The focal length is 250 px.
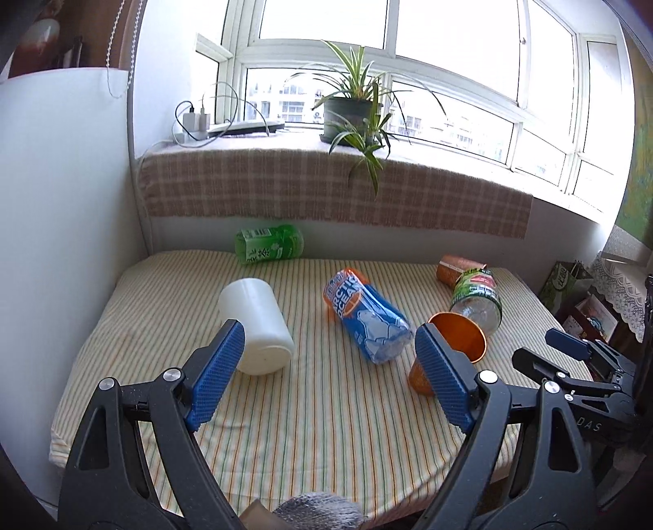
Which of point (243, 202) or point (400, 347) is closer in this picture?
point (400, 347)

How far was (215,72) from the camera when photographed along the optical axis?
76.9 centimetres

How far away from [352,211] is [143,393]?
45.4cm

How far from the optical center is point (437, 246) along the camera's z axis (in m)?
0.532

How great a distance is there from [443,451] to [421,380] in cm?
9.1

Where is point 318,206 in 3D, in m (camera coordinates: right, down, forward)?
(-0.018, -0.103, 0.467)

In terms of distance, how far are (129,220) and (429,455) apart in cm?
62.5

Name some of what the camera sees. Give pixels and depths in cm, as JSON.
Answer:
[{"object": "orange cup", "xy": [460, 336], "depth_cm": 25.2}]

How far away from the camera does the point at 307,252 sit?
0.511 metres

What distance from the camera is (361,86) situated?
0.471 m

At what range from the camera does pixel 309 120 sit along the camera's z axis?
41.37 inches

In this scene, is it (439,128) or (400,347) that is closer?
(400,347)

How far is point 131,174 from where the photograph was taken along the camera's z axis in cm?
37.9

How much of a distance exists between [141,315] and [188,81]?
63.1 cm

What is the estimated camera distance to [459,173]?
1.470ft

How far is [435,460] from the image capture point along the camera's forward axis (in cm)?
17.8

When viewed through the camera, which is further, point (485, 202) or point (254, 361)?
point (485, 202)

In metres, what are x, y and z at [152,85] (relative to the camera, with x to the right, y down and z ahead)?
(-0.385, -0.386, 0.347)
